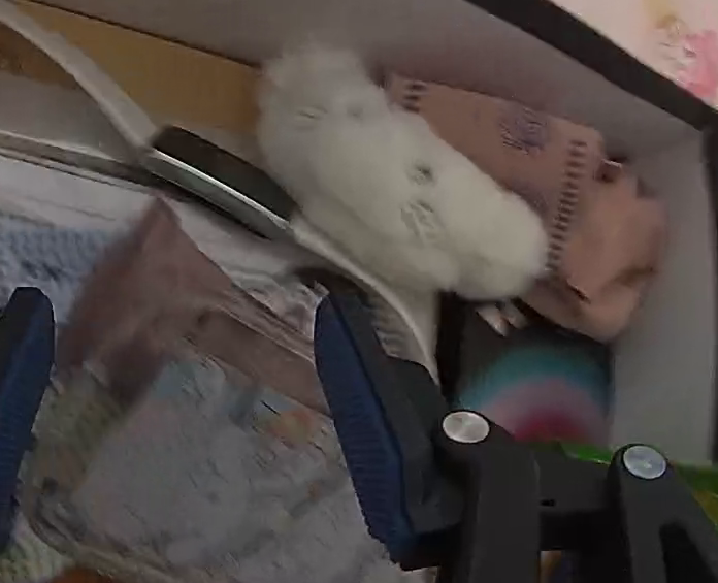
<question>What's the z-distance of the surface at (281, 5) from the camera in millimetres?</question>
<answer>157 mm</answer>
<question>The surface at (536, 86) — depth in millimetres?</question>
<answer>201 mm</answer>
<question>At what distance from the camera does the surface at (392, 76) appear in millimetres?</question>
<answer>188 mm</answer>
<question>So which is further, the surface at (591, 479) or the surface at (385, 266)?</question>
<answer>The surface at (385, 266)</answer>
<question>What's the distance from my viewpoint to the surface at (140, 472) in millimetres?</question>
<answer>149 mm</answer>
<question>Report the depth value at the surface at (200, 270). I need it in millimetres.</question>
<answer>155 mm</answer>
